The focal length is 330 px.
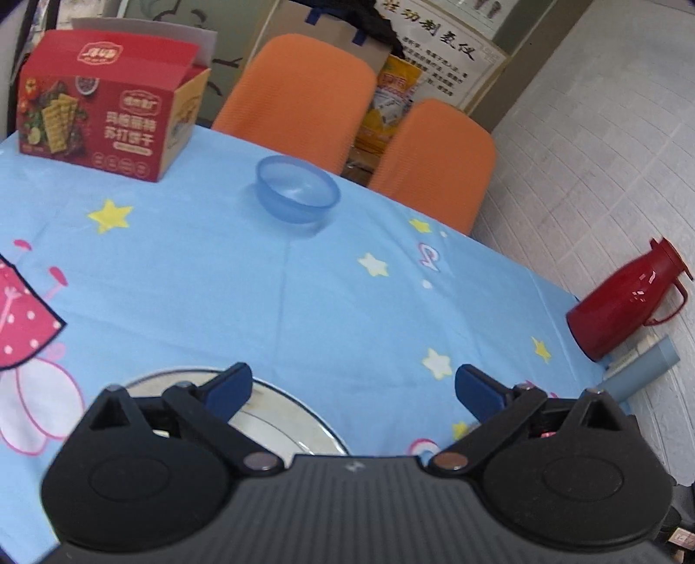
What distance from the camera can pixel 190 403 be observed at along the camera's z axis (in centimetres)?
7.9

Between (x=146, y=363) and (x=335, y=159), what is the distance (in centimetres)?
71.1

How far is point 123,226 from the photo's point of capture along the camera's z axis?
0.747 feet

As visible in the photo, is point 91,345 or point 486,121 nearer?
point 91,345

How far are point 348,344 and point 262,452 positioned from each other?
0.21 meters

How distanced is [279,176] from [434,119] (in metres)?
0.64

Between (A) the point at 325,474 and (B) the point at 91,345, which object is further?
(B) the point at 91,345

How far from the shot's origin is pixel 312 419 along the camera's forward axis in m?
0.18

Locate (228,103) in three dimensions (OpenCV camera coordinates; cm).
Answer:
(-33.4, -47.6, 68.2)

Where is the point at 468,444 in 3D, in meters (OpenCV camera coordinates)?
(0.025, 0.036, 0.066)

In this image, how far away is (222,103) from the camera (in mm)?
1138

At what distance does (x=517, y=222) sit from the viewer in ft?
3.12

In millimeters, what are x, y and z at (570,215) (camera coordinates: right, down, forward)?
(595, -206, 752)

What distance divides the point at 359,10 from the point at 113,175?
0.93 metres

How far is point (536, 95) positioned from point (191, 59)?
1.25 meters

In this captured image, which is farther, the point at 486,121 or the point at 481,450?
the point at 486,121

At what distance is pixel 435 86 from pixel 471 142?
0.44 metres

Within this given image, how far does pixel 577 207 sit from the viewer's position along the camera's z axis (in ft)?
2.40

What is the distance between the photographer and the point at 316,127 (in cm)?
74.0

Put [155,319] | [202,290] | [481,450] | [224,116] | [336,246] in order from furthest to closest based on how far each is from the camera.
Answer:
[224,116]
[336,246]
[202,290]
[155,319]
[481,450]

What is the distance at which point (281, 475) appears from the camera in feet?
0.18

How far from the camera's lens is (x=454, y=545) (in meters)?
0.04

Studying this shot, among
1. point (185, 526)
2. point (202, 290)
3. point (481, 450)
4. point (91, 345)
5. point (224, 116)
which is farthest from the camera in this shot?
point (224, 116)
